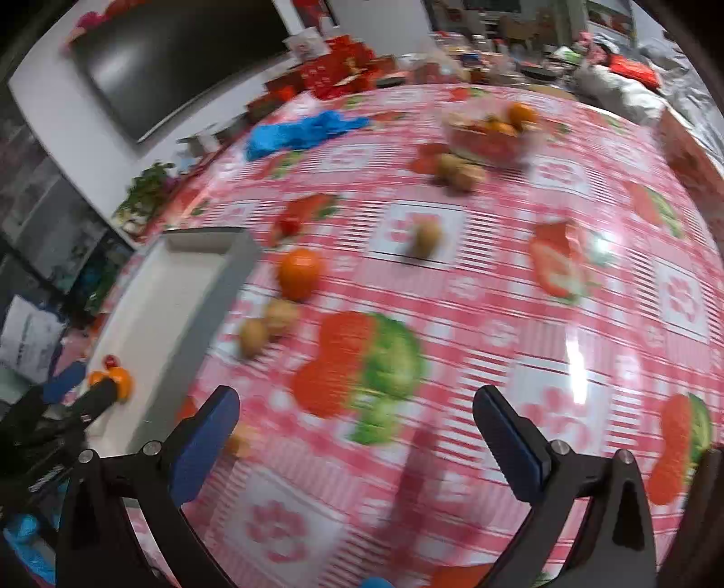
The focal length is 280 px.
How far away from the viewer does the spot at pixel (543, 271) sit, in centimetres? 16.3 cm
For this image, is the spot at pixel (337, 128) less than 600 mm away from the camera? Yes
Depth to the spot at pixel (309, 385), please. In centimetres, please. 17.6 cm
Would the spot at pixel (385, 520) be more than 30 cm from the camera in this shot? No
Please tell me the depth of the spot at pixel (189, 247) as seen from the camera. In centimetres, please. 31.0 cm
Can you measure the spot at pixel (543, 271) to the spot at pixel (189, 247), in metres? 0.381 m
